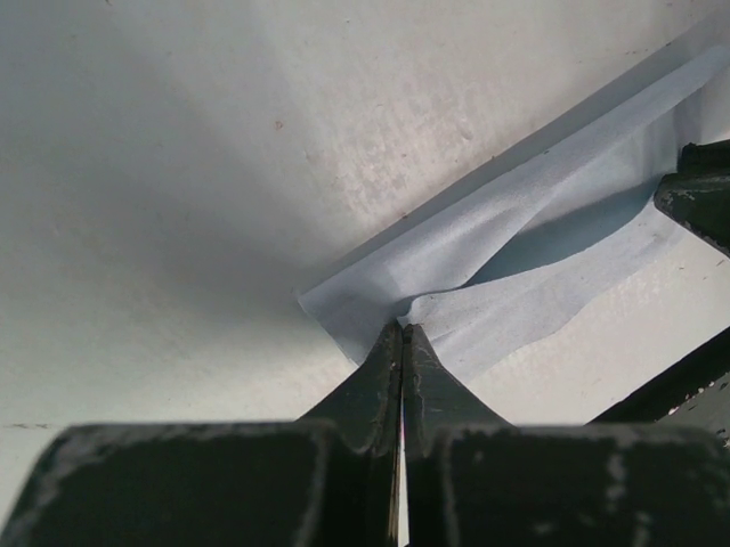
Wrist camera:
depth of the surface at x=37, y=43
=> 0.088 m
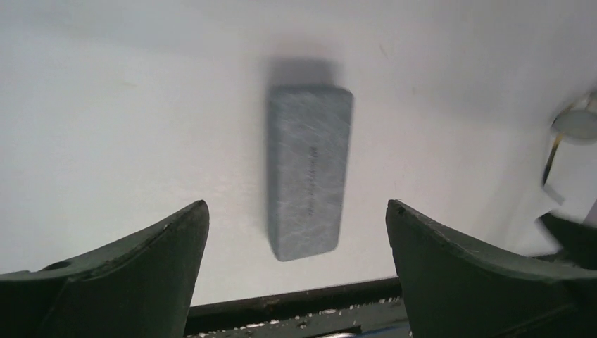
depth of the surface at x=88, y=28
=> 0.194 m
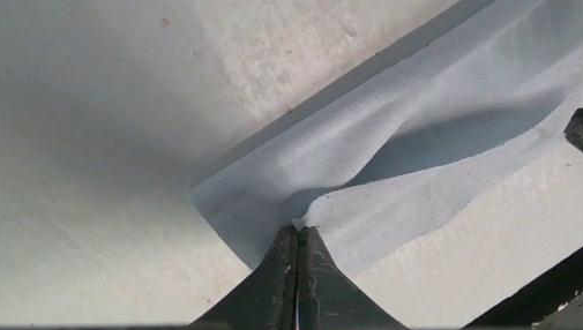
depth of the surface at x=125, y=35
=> 0.110 m
